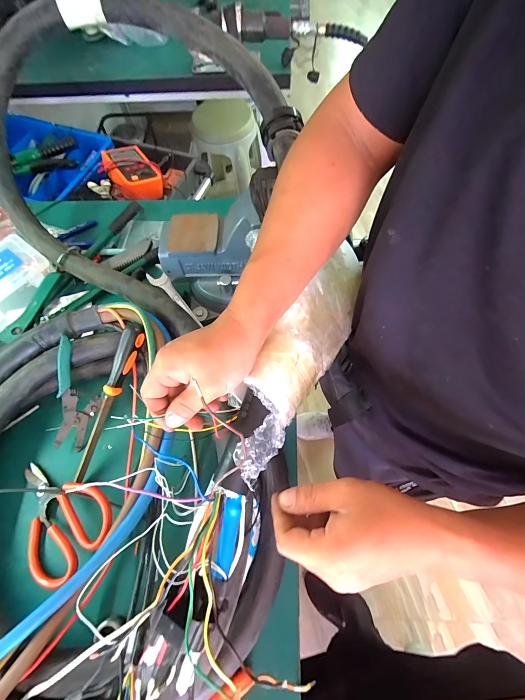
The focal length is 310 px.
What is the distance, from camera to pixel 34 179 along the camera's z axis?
2.963 ft

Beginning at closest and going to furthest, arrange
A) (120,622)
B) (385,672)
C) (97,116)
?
(120,622)
(385,672)
(97,116)

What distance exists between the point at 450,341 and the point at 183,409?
0.227m

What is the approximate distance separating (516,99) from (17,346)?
591 mm

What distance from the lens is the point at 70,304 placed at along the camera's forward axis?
1.931 ft

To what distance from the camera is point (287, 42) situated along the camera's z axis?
872mm

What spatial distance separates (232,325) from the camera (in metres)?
0.272

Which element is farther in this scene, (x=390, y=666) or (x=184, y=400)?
(x=390, y=666)

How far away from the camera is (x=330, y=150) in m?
0.270

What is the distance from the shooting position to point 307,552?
0.229 metres

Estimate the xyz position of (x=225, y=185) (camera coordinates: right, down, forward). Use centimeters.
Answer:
(-23.0, -103.0, 197.7)

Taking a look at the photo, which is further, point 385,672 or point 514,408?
point 385,672

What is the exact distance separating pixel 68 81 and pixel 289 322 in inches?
45.10

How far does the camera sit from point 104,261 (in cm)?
62.0

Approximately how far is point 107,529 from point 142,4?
79.8cm

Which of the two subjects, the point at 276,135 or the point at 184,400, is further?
the point at 276,135

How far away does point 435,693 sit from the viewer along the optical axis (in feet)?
1.496

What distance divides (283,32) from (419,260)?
3.464ft

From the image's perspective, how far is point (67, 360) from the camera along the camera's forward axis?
0.473 metres

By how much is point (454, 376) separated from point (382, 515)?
0.405ft

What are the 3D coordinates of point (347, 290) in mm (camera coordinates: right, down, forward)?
(107, -75, 395)

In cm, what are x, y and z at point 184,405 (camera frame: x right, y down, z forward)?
(-6.9, 4.9, 27.8)

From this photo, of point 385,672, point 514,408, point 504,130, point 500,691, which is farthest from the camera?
point 385,672
